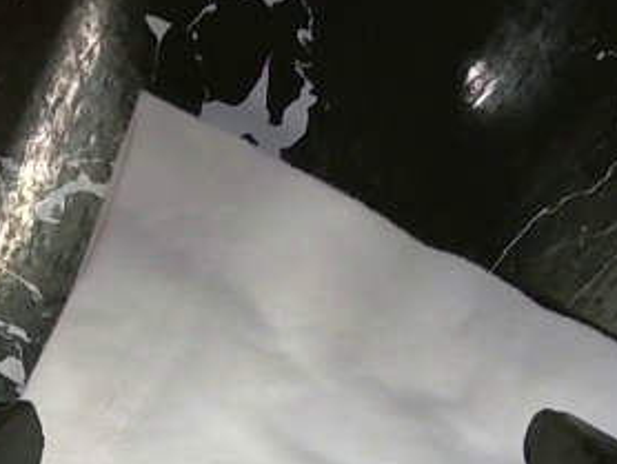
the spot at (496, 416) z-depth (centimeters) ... 16.5
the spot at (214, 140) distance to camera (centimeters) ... 14.6
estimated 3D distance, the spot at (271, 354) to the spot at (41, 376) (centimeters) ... 4.7
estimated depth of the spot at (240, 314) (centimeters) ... 15.9
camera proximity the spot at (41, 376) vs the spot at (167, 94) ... spot at (167, 94)
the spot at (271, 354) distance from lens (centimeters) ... 16.3
